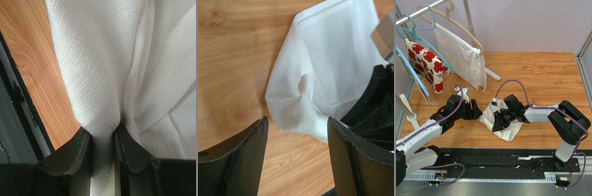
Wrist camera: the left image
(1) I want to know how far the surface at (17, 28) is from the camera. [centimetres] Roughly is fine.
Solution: From the viewpoint of this photo, the surface at (17, 28) is 22 centimetres away.
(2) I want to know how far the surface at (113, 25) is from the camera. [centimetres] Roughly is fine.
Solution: From the viewpoint of this photo, the surface at (113, 25) is 11 centimetres away.
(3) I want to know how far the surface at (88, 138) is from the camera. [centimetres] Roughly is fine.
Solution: From the viewpoint of this photo, the surface at (88, 138) is 11 centimetres away.
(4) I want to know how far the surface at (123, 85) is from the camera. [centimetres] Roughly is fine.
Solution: From the viewpoint of this photo, the surface at (123, 85) is 13 centimetres away.
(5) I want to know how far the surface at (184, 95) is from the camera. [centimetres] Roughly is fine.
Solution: From the viewpoint of this photo, the surface at (184, 95) is 12 centimetres away.
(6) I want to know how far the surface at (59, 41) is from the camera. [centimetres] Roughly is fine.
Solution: From the viewpoint of this photo, the surface at (59, 41) is 10 centimetres away.
